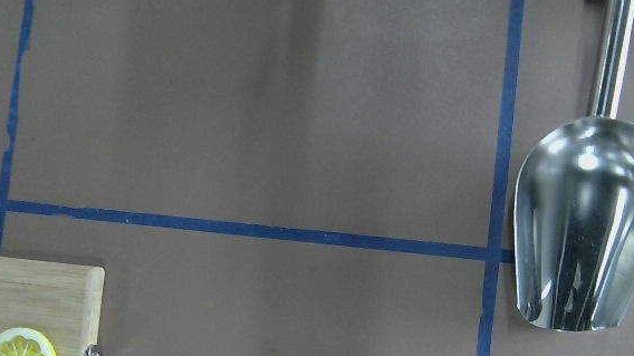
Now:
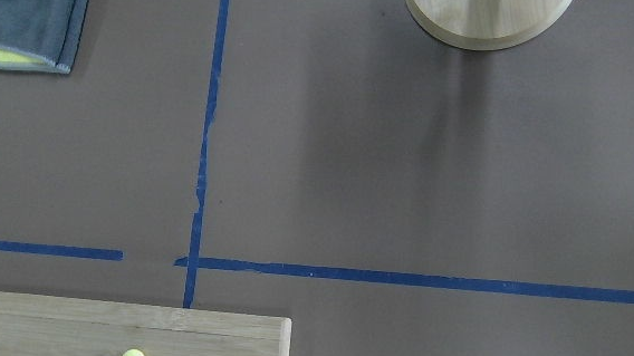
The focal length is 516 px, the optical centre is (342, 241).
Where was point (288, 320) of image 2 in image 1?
[98, 270]
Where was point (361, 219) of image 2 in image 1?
[181, 162]
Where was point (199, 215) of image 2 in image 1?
[9, 154]
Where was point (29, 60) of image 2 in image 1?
out of view
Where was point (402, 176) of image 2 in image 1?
[226, 117]
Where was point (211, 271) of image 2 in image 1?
[21, 215]
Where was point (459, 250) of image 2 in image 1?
[281, 198]
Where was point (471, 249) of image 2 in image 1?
[294, 197]
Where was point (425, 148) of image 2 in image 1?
[252, 87]
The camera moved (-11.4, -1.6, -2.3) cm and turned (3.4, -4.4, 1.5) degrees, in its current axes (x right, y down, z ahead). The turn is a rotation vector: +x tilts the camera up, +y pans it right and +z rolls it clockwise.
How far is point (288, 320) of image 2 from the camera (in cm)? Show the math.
Match in image 1: (98, 270)
Lens distortion: small
Corrected for the turn = (98, 270) rotated by (-3.4, 4.4, -1.5) degrees = (145, 305)
Parallax in x = 145 − 288 = -143 px
Pixels from centre = 145 − 342 = -197 px
Depth = (focal length × move right − pixels from centre × move ahead) / parallax = (516 × (-11.4) − (-197) × (-2.3)) / (-143) = (-5882.4 − 453.1) / (-143) = -6335.5 / (-143) = 44.3 cm
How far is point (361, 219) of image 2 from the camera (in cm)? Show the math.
Match in image 1: (181, 162)
Lens distortion: small
Corrected for the turn = (181, 162) rotated by (-3.4, 4.4, -1.5) degrees = (223, 198)
Parallax in x = 223 − 361 = -138 px
Pixels from centre = 223 − 342 = -119 px
Depth = (focal length × move right − pixels from centre × move ahead) / parallax = (516 × (-11.4) − (-119) × (-2.3)) / (-138) = (-5882.4 − 273.7) / (-138) = -6156.1 / (-138) = 44.6 cm
